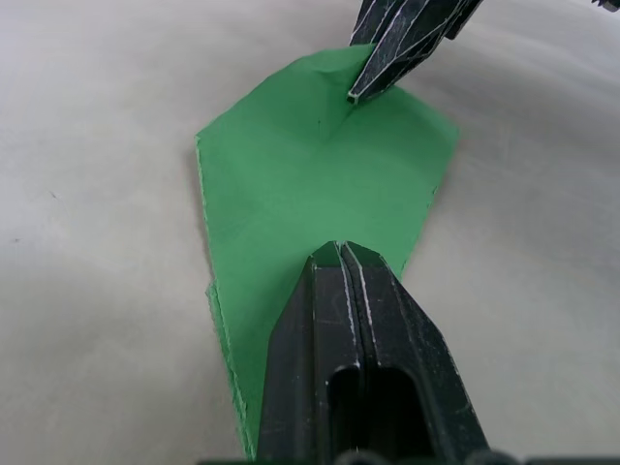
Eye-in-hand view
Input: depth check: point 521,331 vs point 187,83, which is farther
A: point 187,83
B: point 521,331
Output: A
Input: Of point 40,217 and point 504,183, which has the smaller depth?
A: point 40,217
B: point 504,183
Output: A
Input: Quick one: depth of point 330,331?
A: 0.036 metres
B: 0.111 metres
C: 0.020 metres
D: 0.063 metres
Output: D
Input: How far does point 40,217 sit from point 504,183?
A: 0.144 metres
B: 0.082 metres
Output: A
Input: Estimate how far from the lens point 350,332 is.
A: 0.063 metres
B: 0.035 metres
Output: A
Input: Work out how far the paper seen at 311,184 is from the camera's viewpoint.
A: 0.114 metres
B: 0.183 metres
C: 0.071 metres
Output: A
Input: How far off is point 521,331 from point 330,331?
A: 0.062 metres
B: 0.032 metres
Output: A
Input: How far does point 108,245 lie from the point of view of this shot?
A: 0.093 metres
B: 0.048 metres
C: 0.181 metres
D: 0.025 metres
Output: A
